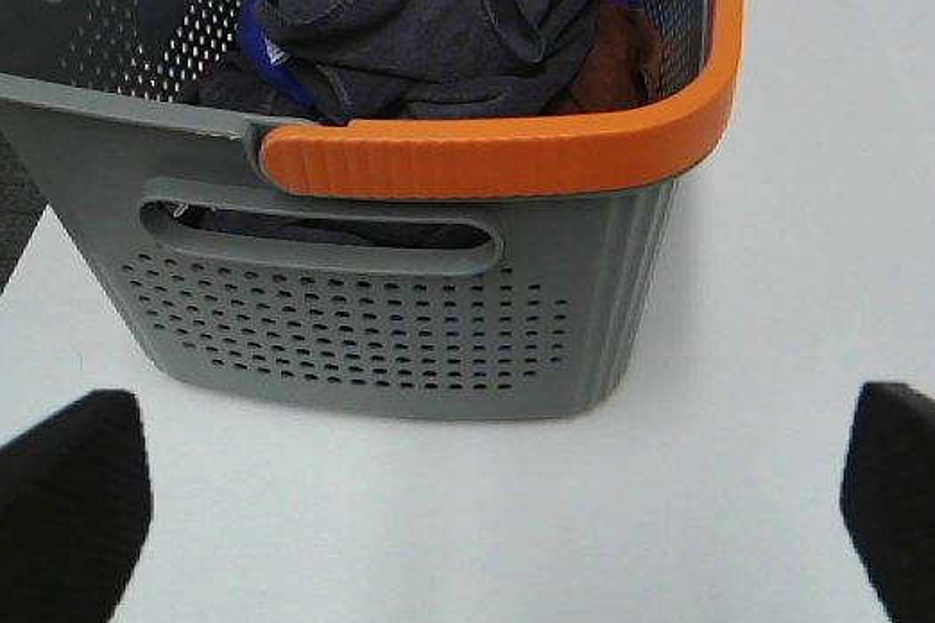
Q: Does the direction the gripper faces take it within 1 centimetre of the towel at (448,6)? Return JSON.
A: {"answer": false}
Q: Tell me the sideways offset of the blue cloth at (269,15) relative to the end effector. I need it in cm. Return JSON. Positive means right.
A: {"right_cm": -9.9}
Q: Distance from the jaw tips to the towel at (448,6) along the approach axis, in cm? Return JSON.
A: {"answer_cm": 31.0}
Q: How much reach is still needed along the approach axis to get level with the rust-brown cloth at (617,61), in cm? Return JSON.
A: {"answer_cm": 34.7}
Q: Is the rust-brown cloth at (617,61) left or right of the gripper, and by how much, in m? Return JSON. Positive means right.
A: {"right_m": 0.066}
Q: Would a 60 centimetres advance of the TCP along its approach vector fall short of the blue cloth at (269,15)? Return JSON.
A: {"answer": false}
